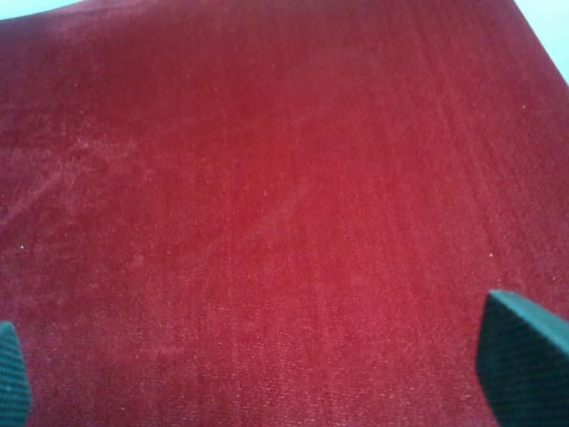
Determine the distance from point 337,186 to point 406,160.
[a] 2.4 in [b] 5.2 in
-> a
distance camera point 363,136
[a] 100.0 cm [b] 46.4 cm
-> b
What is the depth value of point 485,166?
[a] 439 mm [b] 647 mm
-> a
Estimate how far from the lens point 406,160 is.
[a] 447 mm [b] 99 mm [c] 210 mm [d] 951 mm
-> a
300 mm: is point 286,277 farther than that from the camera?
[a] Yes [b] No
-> a
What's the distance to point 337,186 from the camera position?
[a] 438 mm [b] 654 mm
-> a
